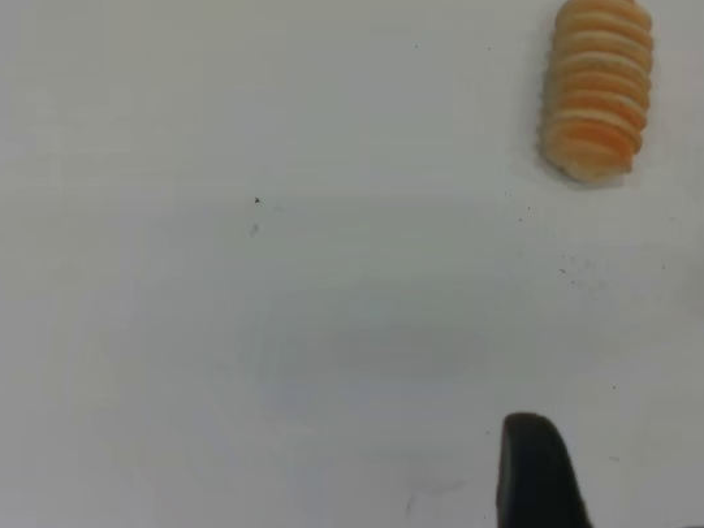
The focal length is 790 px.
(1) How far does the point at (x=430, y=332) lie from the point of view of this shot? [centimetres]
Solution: 46.6 centimetres.
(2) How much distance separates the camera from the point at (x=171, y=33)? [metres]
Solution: 0.584 metres.
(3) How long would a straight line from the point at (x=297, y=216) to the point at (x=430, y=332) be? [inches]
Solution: 4.5 inches.
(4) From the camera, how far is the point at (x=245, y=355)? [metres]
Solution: 0.464 metres.
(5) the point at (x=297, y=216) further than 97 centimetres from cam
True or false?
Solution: False.
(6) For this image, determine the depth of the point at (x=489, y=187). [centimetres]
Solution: 51.2 centimetres.
